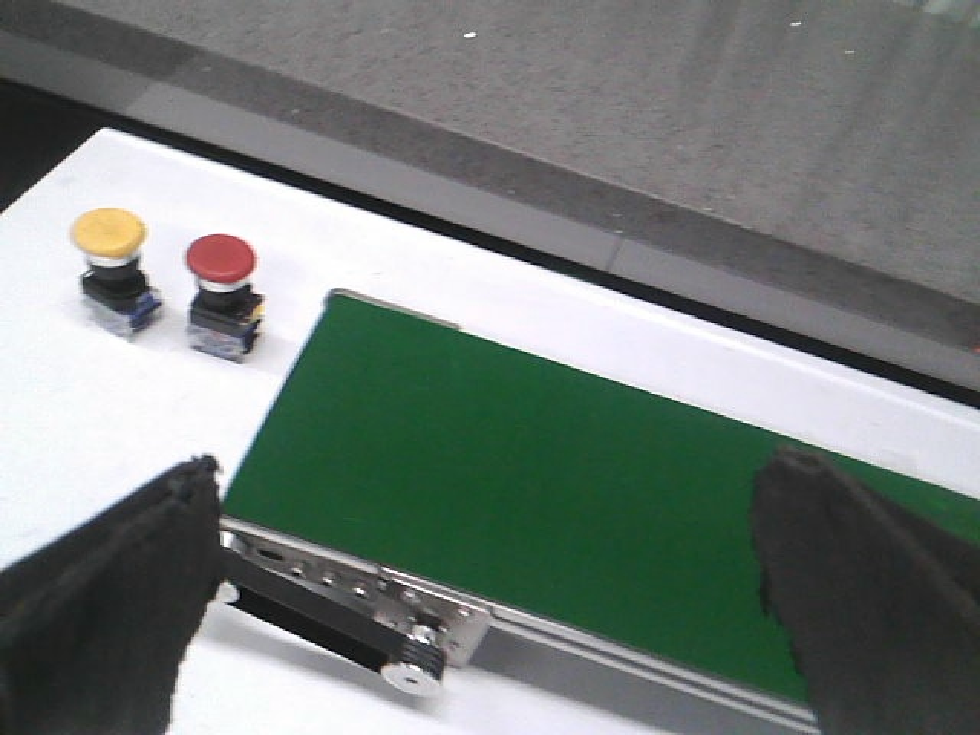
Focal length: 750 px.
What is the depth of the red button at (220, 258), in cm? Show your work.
True span ≈ 3.7 cm
Endpoints: (186, 258), (254, 258)
Span in pixels = 254 − 186 = 68 px
Depth = focal length × true span / span in pixels = 750 × 3.7 / 68 = 40.8 cm
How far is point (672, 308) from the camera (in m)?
0.604
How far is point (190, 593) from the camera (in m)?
0.089
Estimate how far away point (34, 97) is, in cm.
60.2
